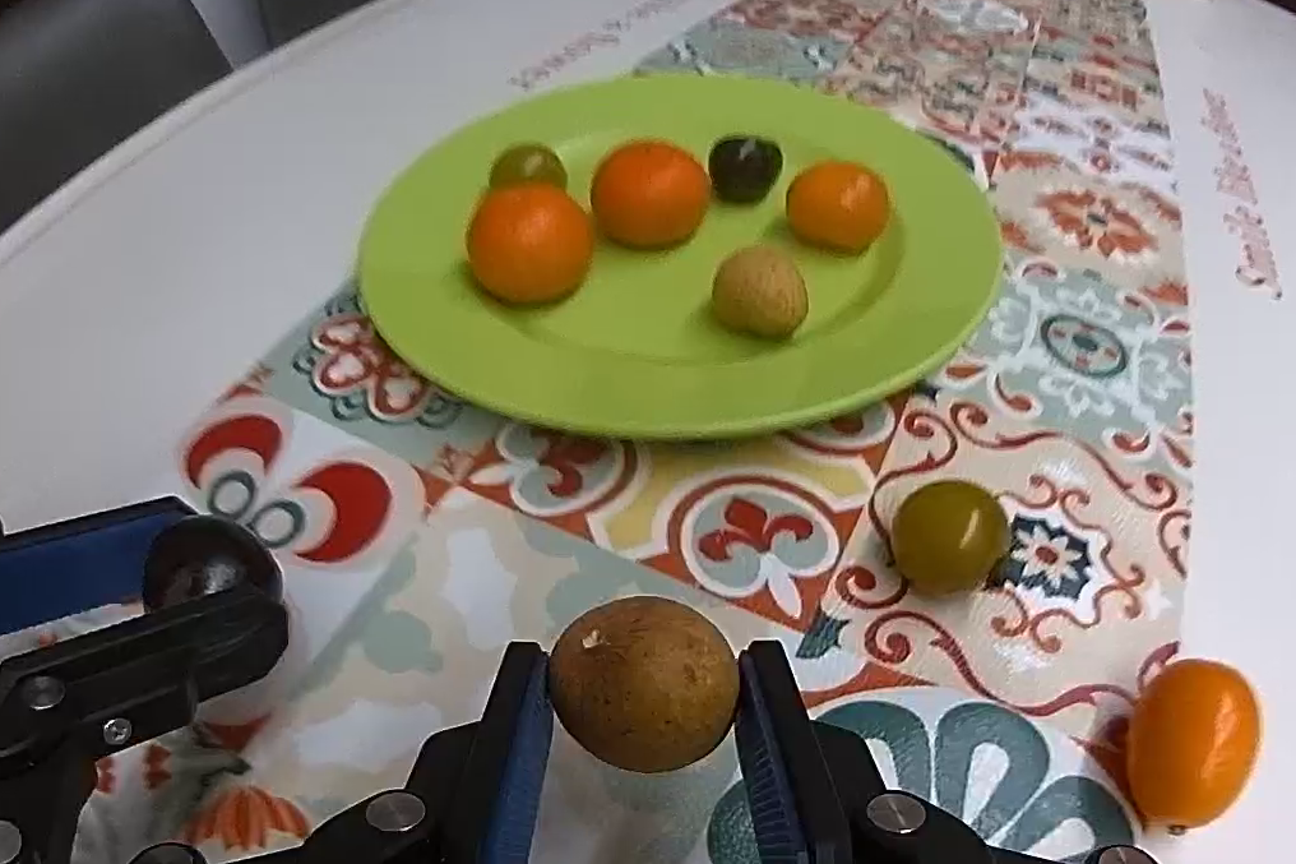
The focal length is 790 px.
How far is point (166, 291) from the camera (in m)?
0.287
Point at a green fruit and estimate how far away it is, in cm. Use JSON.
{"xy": [953, 531], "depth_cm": 16.4}
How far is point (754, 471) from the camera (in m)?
0.206
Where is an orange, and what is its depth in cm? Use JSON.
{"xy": [648, 192], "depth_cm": 24.7}
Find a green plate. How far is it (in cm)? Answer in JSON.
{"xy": [634, 352], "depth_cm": 22.9}
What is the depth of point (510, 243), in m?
0.228
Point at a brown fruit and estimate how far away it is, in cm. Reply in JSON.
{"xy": [642, 680], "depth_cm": 10.2}
